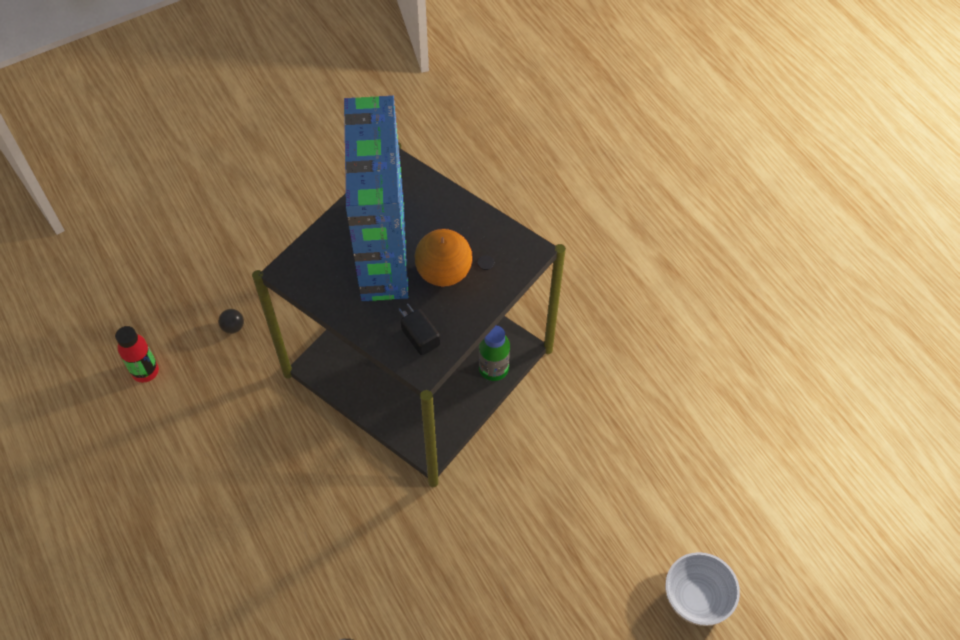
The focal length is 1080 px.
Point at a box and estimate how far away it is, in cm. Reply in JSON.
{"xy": [375, 197], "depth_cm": 124.1}
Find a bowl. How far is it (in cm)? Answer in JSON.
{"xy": [702, 589], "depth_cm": 149.1}
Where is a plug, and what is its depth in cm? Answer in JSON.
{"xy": [419, 330], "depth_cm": 135.1}
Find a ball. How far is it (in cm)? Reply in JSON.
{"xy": [231, 321], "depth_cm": 167.4}
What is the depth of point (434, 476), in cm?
153.9
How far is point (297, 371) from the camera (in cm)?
165.1
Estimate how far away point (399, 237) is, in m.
1.295
